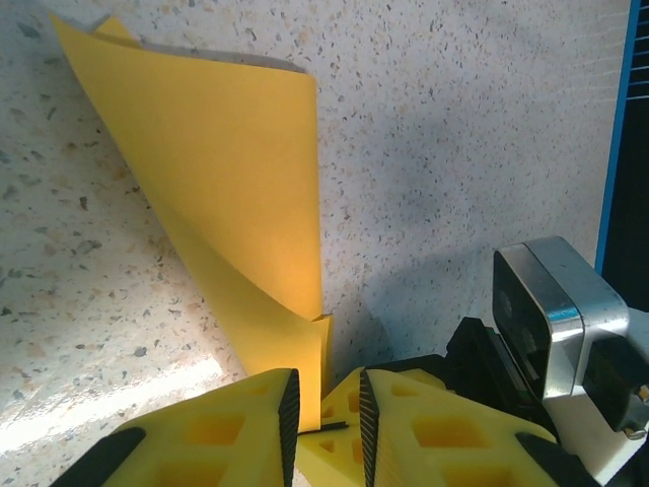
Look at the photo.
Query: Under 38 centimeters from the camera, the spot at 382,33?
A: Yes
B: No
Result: A: Yes
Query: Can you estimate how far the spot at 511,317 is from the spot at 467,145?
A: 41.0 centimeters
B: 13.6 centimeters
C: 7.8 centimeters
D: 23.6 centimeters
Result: B: 13.6 centimeters
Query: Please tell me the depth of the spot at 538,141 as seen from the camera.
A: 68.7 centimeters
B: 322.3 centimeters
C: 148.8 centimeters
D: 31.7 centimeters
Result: D: 31.7 centimeters
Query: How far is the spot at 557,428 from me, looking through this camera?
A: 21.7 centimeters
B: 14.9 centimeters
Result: B: 14.9 centimeters
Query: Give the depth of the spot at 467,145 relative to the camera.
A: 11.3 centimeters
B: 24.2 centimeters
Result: B: 24.2 centimeters
